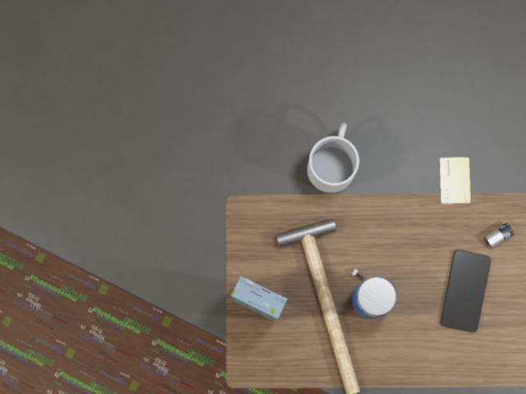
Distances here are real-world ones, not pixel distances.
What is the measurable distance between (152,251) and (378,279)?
432 millimetres

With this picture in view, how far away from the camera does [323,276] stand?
2.49 meters

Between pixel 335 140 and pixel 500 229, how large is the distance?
0.35m

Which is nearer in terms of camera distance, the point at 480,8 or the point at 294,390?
the point at 480,8

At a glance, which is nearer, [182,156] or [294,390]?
[182,156]

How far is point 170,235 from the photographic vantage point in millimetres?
2525

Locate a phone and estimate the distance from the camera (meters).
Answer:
(465,290), 2.507 meters

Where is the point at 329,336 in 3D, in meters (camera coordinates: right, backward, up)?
(0.124, -2.489, -0.259)

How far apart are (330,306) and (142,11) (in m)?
0.67

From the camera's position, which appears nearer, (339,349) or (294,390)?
(339,349)

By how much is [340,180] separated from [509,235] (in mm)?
330

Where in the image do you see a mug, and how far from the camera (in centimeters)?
(333, 162), 254.0 centimeters

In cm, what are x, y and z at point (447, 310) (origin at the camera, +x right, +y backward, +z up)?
(34.3, -250.2, -21.2)

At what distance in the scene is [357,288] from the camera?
2.41 metres

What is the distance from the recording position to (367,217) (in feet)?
8.30

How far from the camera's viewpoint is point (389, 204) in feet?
8.31

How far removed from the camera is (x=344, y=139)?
244.1cm

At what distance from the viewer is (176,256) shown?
8.270 ft

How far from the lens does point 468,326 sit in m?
2.50
